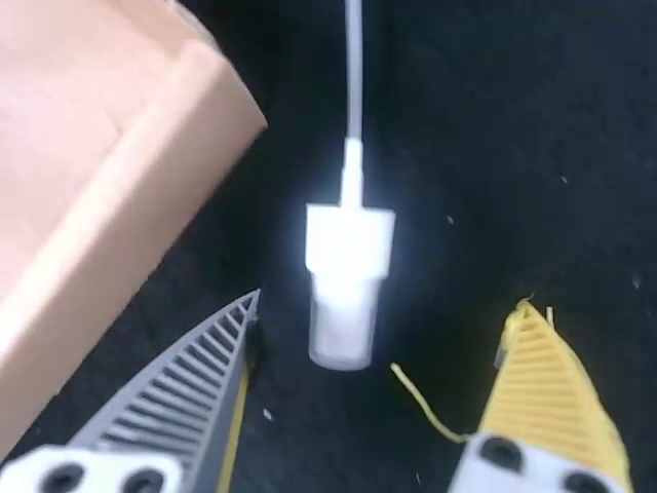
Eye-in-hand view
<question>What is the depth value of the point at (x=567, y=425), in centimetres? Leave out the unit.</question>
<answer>8.6</answer>
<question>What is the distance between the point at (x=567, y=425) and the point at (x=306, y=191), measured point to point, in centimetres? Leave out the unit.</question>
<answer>9.2</answer>
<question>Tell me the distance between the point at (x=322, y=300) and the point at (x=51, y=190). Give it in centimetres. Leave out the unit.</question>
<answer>9.5</answer>
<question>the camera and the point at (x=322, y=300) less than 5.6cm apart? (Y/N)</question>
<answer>N</answer>
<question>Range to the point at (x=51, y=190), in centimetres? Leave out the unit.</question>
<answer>15.1</answer>
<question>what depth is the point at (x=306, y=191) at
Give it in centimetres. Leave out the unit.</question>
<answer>14.6</answer>
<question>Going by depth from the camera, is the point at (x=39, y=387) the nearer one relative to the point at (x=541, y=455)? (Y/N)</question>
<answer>N</answer>
